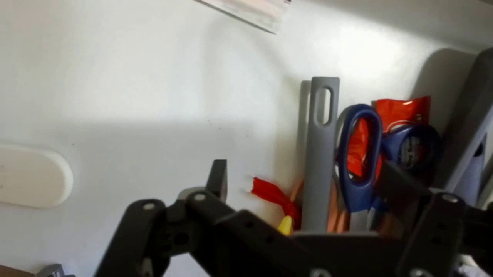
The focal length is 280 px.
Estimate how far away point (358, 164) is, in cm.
21.2
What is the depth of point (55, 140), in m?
0.221
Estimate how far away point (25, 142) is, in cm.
22.1
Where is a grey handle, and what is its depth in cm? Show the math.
Location: (322, 135)
Endpoints: (306, 153), (335, 155)
Apparent size = sqrt((335 - 306)^2 + (155 - 153)^2) = 29 px
True size: about 2.1 cm
Depth = focal length * true size / apparent size = 280 * 2.1 / 29 = 20.3 cm
